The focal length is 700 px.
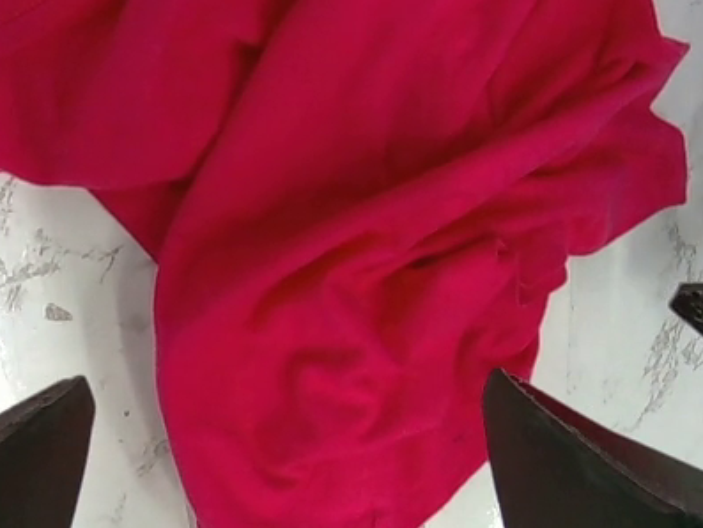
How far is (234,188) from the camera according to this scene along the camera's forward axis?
0.833 ft

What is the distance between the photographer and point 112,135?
23.7 cm

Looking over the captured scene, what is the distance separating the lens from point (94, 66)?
0.23 m

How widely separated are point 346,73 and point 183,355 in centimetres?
11.9

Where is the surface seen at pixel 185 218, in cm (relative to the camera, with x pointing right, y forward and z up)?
(-6.1, 25.2, 1.6)

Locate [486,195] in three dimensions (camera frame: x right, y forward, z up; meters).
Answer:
(0.051, 0.274, 0.026)

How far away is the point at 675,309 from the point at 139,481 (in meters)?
0.24

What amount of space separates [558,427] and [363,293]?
0.16 metres

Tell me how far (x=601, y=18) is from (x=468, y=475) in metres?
0.21

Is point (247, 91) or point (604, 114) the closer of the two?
point (247, 91)

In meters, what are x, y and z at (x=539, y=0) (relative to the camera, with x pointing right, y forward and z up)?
(0.072, 0.281, 0.101)

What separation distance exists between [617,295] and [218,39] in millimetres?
235

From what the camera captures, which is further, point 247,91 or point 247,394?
point 247,394

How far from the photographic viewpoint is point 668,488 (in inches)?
3.45

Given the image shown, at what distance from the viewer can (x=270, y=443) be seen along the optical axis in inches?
11.05

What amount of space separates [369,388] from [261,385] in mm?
45

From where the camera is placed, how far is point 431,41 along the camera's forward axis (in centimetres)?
26.4

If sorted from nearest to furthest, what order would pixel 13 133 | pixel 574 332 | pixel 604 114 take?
pixel 13 133 < pixel 604 114 < pixel 574 332

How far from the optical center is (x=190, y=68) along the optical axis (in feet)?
0.79

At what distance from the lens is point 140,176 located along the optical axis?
24.5 cm

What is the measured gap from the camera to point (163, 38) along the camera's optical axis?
0.771 ft

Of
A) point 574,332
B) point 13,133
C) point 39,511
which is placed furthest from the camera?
point 574,332

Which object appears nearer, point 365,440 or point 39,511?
point 39,511
